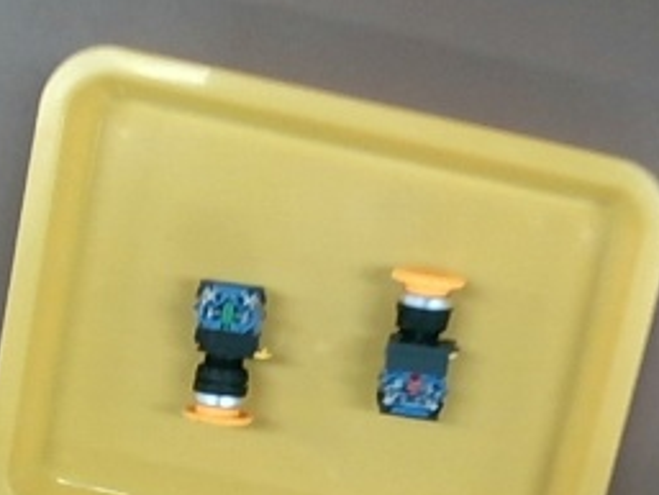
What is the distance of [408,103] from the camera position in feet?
1.775

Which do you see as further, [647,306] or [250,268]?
[250,268]

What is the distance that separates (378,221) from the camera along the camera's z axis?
54.5cm

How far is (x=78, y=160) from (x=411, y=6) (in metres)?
0.194

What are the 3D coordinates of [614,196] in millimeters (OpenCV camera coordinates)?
(152, -27, 528)

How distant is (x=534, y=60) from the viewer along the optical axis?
1.761 ft

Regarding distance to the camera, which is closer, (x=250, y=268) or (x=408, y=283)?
(x=408, y=283)

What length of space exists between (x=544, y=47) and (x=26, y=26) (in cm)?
27.5

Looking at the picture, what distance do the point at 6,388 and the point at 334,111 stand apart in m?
0.227

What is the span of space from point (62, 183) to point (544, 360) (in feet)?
0.907

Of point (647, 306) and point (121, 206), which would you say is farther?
point (121, 206)

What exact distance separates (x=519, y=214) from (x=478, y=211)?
22mm

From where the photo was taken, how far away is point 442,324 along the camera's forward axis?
1.694 ft

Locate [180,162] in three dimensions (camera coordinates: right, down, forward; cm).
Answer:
(-8.0, -4.4, 54.7)

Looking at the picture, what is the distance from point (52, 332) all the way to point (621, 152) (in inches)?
12.78

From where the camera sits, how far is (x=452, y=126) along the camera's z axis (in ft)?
1.717

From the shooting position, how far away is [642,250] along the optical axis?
516 millimetres

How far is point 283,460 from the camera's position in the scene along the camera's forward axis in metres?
0.553

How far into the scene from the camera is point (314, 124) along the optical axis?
0.533 meters

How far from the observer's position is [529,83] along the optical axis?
53.7 cm

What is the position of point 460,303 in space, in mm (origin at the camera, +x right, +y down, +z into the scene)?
(72, 32, 546)
